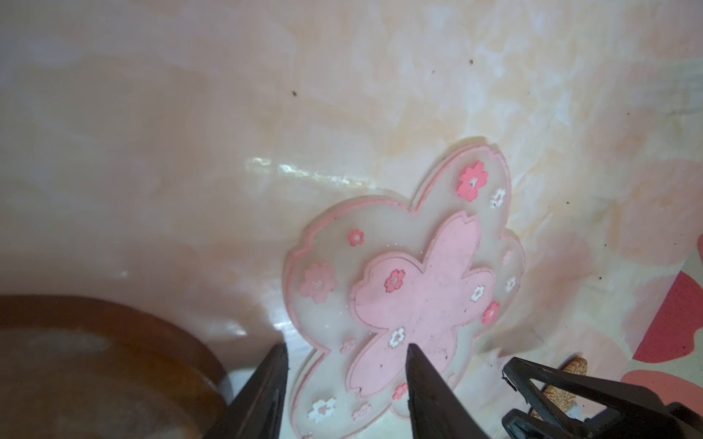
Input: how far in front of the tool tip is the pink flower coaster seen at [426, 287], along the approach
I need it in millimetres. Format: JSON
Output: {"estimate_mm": 31}
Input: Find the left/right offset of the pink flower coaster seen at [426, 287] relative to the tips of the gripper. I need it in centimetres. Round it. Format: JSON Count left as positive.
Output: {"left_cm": -4}
